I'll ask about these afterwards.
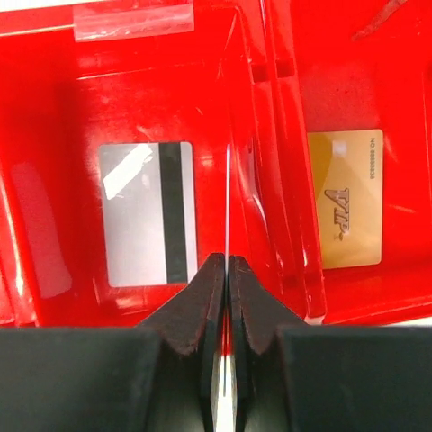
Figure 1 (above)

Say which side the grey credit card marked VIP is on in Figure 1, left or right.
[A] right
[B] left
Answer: B
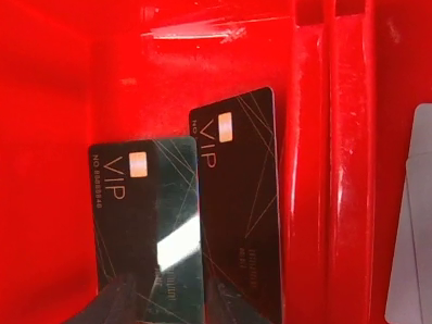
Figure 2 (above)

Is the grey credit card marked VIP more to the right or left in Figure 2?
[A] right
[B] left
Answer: B
